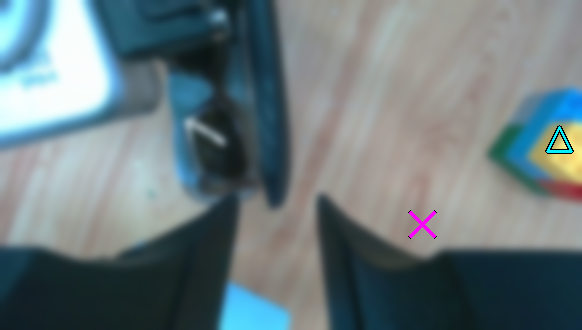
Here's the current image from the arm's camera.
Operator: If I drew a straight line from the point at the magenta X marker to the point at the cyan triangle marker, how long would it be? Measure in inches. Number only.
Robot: 4.4
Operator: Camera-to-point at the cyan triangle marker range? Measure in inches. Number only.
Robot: 8.0
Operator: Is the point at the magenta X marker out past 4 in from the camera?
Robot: Yes.
